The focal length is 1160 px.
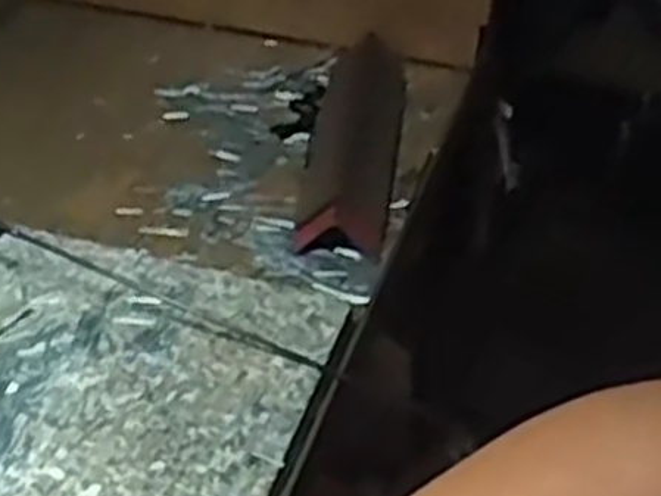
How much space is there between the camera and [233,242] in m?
0.687

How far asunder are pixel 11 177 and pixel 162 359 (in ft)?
0.827

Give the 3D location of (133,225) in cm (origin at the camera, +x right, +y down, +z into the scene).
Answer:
(-12.1, -1.4, 70.5)

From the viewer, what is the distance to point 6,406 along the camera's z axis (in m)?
0.533

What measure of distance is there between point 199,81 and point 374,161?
6.98 inches

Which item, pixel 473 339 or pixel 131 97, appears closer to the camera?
pixel 131 97

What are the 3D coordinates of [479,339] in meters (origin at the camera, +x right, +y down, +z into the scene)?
(0.222, 0.137, 1.746)

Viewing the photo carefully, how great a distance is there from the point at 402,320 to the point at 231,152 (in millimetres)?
988

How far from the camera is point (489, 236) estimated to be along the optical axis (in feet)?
5.341

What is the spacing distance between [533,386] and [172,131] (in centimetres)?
113.2

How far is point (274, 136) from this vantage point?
0.790 metres

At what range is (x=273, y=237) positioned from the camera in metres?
0.689

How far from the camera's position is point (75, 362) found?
0.563 m

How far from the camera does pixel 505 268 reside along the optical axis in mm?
1668

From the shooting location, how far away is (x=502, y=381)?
5.859 ft

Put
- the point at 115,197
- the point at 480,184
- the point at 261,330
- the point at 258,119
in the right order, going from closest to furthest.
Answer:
1. the point at 261,330
2. the point at 115,197
3. the point at 258,119
4. the point at 480,184

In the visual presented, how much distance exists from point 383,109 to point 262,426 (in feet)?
1.130

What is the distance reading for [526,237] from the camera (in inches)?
64.11

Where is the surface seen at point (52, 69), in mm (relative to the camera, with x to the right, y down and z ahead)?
(-202, -129, 838)

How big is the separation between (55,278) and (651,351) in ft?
4.402

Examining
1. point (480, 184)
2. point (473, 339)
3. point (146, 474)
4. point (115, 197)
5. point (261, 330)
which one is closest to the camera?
point (146, 474)

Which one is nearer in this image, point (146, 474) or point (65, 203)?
point (146, 474)

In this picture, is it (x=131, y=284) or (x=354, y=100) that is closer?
(x=131, y=284)
